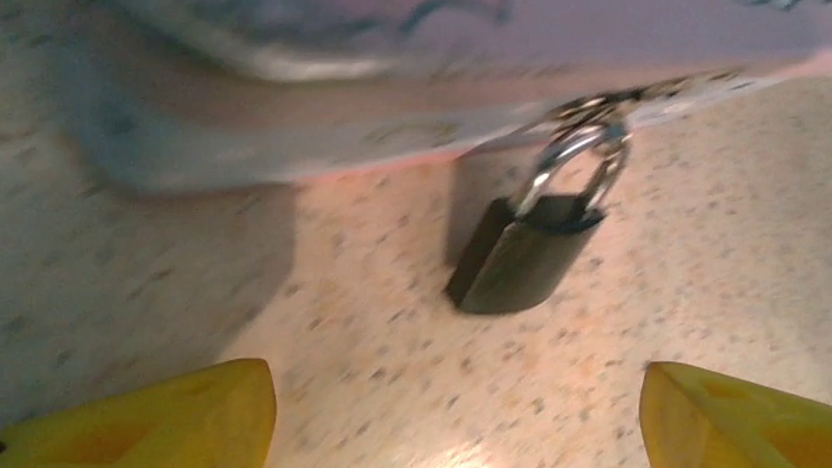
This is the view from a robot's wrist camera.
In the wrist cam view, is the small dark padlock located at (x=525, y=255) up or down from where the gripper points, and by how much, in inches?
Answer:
It's 0.3 inches up.
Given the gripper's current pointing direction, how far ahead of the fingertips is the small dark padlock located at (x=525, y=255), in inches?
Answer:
Approximately 1.2 inches.
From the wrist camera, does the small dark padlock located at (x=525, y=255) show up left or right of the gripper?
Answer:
The answer is right.
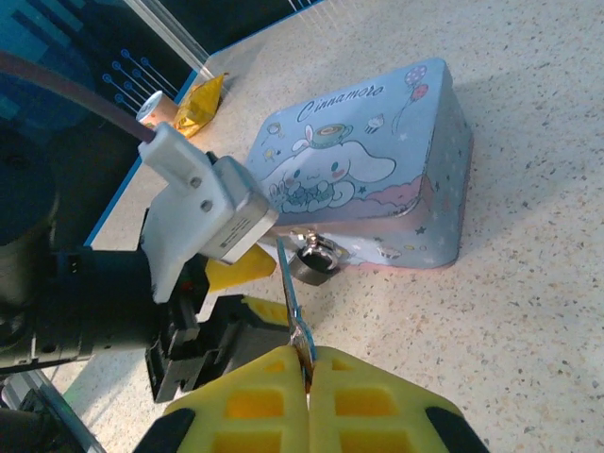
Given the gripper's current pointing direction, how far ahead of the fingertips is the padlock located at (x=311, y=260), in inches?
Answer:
Approximately 6.9 inches.
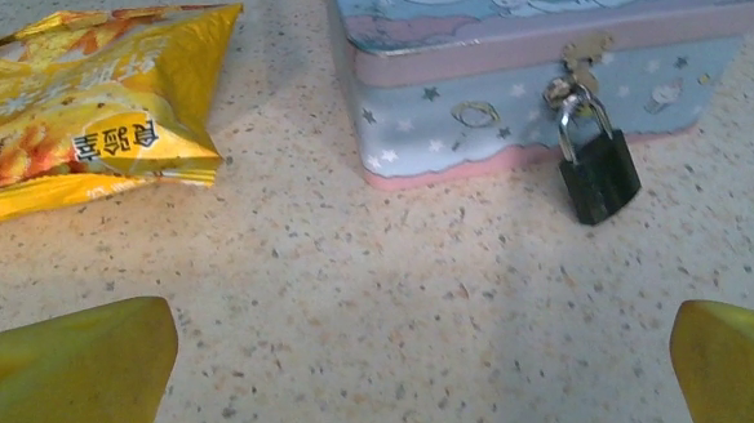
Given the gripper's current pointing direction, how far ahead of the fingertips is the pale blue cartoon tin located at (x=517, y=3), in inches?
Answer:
Approximately 4.9 inches.
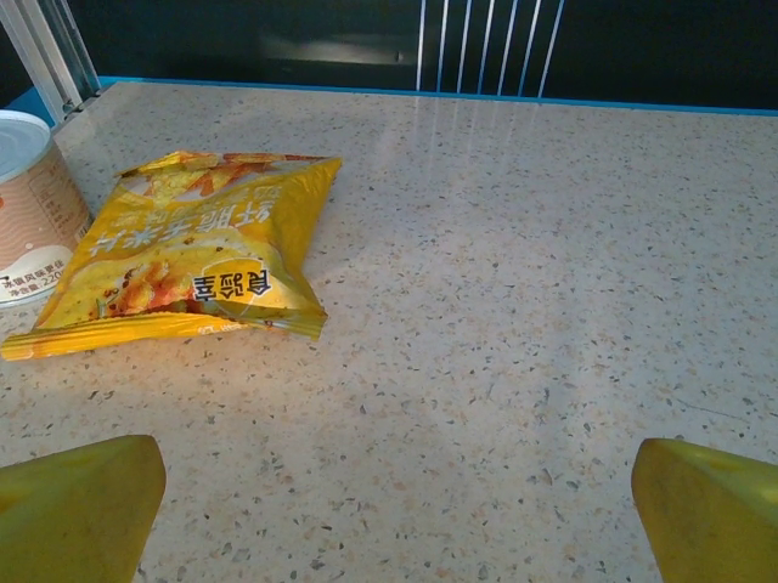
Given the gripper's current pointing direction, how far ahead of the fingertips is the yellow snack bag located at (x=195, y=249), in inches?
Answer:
Approximately 4.6 inches.
